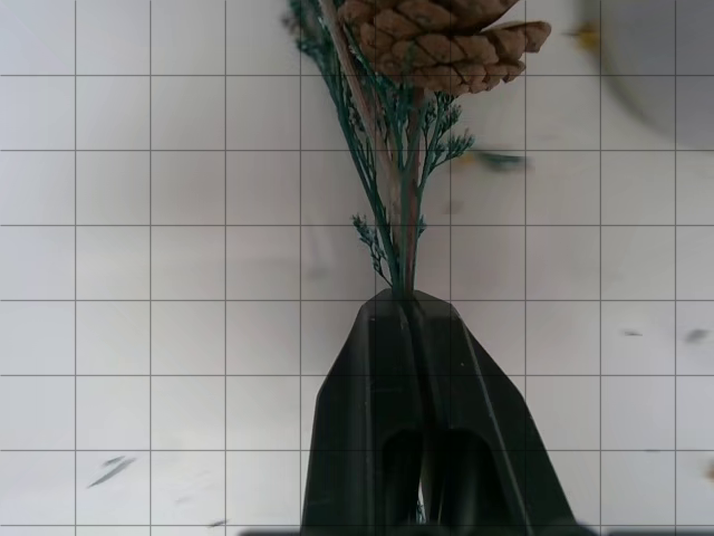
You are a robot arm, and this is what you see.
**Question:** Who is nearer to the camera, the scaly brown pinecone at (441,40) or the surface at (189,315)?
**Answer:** the scaly brown pinecone at (441,40)

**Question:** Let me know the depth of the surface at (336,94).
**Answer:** 98 millimetres

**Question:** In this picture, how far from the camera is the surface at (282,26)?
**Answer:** 104 millimetres

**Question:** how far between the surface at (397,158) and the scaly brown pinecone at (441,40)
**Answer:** 24 millimetres

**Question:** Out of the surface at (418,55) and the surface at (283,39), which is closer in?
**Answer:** the surface at (418,55)

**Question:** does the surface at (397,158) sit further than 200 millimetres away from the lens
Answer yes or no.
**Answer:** no

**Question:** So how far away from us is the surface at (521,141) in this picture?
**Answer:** 110 millimetres

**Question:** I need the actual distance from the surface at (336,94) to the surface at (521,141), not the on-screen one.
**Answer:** 48 millimetres

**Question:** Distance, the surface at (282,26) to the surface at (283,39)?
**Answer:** 3 millimetres

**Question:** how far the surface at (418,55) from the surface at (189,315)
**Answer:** 81 millimetres

